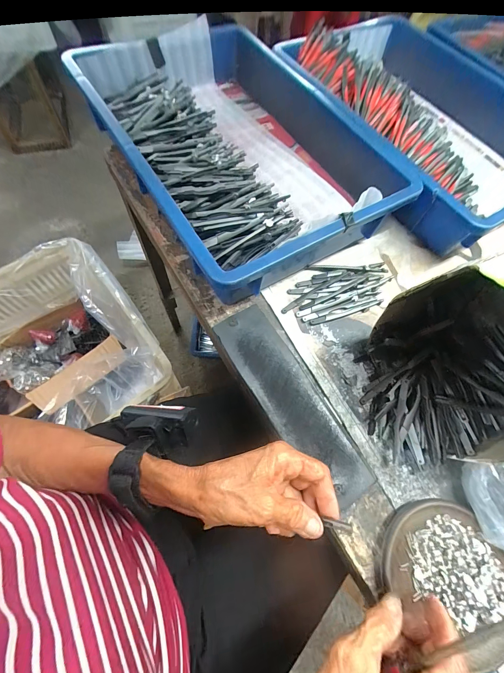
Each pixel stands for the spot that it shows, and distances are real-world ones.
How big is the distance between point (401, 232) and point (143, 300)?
84.6cm

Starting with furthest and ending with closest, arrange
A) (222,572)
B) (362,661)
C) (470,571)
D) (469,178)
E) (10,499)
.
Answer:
(469,178)
(222,572)
(470,571)
(10,499)
(362,661)

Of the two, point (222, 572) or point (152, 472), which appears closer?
point (152, 472)

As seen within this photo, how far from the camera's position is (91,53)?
0.396m

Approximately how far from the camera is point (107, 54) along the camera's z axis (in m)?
0.366

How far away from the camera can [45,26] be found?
92.8cm

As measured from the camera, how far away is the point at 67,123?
3.685 ft

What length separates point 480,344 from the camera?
281 mm

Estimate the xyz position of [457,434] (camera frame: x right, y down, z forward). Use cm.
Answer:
(18.8, 8.9, 26.7)

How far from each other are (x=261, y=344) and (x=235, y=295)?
0.231ft

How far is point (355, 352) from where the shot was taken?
1.094ft

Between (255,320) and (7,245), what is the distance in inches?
49.64

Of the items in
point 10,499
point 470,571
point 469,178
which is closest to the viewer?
point 10,499

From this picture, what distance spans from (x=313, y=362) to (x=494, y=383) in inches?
6.38

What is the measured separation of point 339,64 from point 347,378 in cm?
47.1

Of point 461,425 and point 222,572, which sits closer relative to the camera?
point 461,425

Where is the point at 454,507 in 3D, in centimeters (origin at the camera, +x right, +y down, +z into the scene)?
(18.3, 15.4, 26.3)

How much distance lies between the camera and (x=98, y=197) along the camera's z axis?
1.087m

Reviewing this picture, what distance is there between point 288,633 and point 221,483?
23.9cm

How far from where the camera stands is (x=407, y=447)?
28.5cm

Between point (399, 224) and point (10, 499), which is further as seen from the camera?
point (399, 224)

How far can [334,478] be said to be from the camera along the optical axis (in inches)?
10.64

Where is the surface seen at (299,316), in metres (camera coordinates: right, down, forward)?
(0.056, -0.023, 0.342)
